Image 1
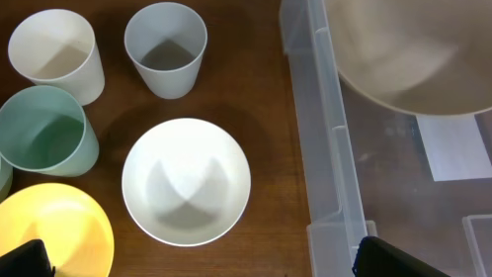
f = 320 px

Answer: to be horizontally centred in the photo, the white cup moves right.
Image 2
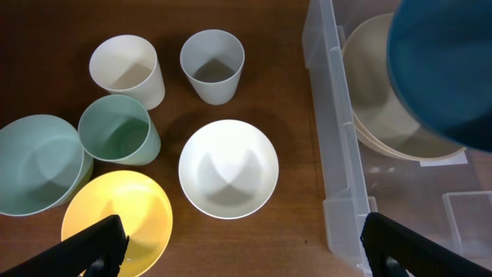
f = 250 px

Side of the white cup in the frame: left.
